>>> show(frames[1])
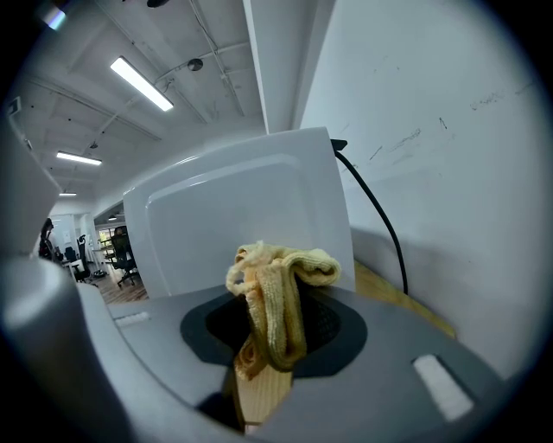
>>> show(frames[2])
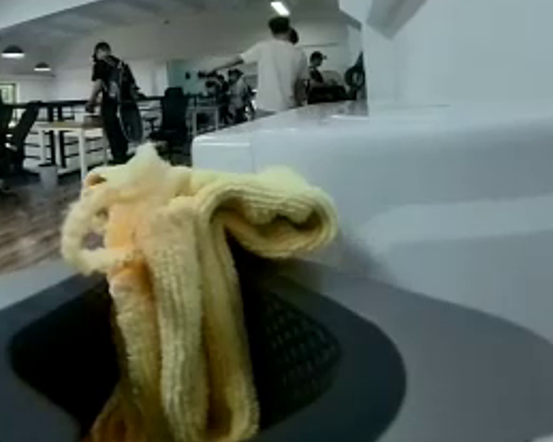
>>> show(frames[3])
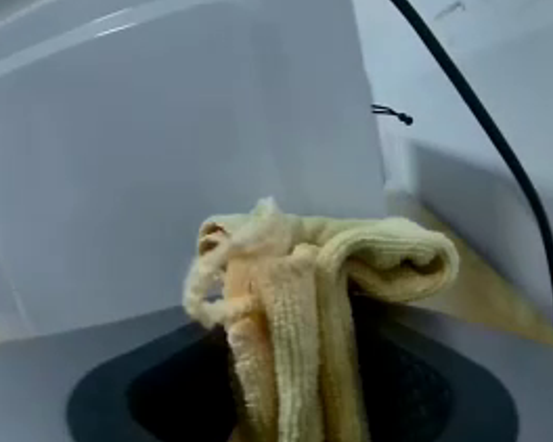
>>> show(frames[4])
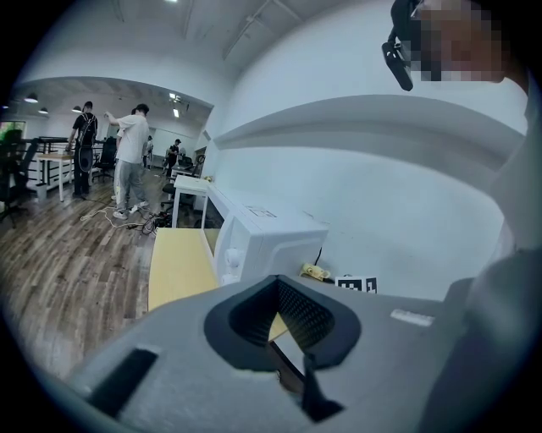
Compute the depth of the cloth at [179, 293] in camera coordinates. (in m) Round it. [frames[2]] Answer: 0.08 m
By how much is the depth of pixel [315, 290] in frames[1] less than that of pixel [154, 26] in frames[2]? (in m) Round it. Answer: 3.95 m
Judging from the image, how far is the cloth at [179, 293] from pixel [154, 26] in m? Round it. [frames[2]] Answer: 5.20 m
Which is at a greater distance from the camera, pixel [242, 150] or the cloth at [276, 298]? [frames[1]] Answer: Pixel [242, 150]
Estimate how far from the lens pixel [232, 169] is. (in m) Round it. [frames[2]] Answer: 0.13 m
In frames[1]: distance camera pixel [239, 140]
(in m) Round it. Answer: 2.53 m
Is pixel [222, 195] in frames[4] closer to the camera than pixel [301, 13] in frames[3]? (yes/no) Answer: No
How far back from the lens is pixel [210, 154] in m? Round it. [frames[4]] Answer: 2.03 m
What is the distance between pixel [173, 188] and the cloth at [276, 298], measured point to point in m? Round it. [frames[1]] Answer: 0.15 m
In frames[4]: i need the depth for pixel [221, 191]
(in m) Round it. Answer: 0.45 m
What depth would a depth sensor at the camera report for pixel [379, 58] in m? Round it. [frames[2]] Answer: 2.13 m
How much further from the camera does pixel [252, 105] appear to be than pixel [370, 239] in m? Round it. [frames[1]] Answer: 1.93 m
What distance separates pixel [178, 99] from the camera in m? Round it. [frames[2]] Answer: 4.00 m
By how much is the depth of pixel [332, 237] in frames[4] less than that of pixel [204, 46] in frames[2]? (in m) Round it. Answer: 3.54 m
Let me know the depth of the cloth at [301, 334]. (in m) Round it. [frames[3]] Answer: 0.08 m
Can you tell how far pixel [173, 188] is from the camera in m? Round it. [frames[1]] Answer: 0.12 m
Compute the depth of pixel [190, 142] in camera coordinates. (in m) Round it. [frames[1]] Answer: 2.56 m
